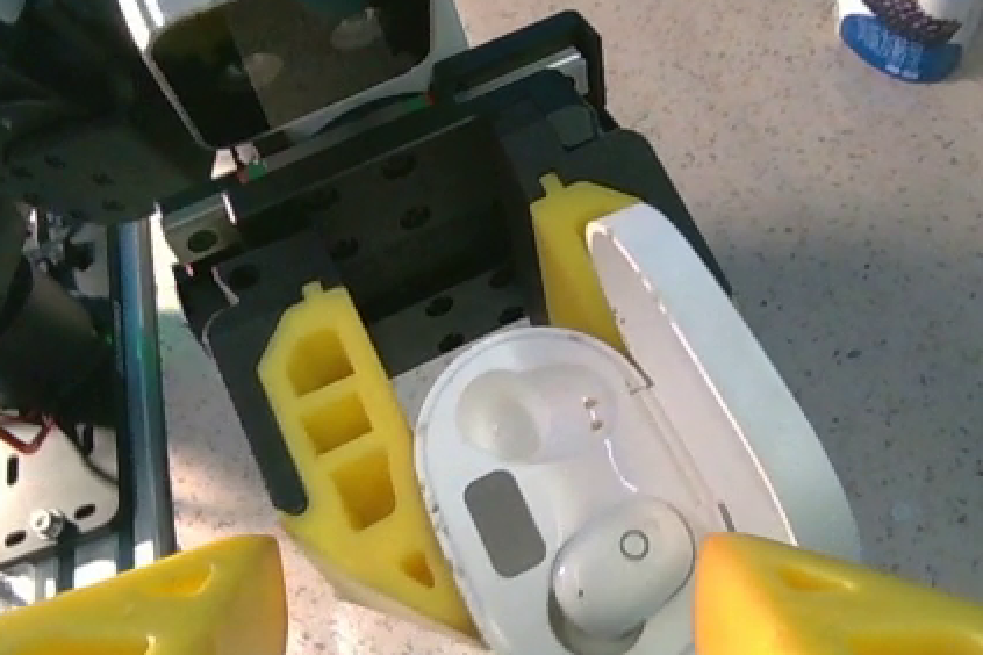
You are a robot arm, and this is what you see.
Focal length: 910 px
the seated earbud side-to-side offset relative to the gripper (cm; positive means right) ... 2.0
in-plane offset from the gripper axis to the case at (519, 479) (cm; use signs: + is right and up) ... 0.5, -2.4
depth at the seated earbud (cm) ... 12.9
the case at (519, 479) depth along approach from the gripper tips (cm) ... 4.3
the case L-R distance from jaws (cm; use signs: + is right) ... 0.5
